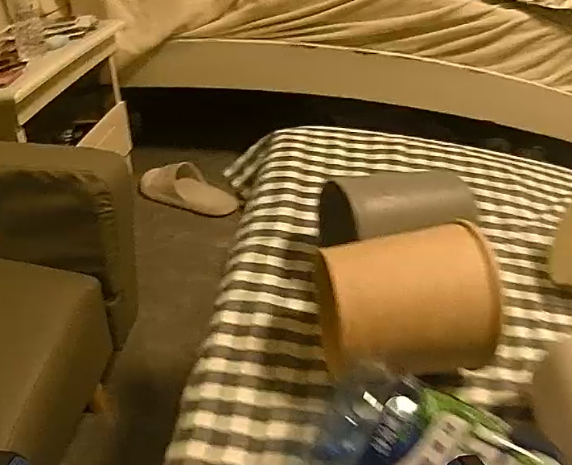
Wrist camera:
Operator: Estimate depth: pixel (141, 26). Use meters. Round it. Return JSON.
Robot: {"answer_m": 1.19}
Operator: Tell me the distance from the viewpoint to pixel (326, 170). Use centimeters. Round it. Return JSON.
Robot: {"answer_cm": 46}
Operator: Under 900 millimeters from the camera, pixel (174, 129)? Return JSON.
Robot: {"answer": false}
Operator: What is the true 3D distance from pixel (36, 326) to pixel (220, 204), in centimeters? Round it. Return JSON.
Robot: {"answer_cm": 73}
